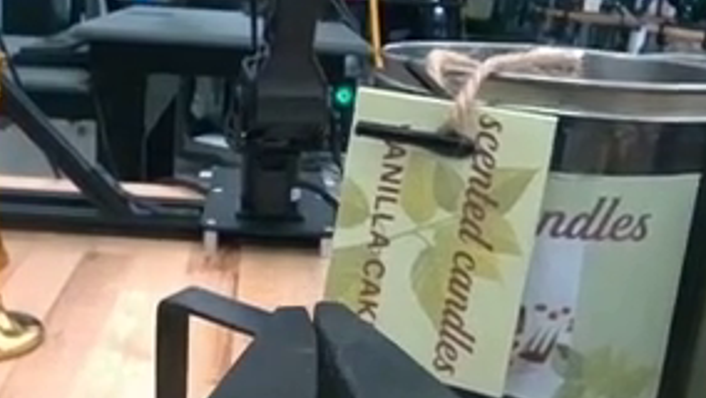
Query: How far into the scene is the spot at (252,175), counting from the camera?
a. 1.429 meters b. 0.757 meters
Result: b
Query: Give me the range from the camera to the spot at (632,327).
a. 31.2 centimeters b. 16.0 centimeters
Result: b
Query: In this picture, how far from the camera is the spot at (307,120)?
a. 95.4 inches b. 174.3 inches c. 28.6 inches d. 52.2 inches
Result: c
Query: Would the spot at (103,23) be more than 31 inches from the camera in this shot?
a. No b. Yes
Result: b
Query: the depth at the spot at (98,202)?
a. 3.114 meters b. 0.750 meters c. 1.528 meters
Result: b
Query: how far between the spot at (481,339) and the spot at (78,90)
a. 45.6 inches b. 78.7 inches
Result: a
